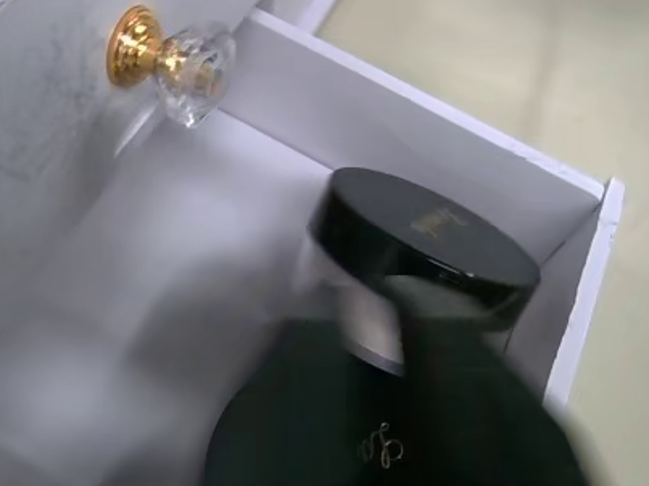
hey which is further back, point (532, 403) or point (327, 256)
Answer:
point (327, 256)
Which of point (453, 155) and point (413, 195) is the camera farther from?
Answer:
point (453, 155)
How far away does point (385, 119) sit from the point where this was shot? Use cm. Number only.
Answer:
18.2
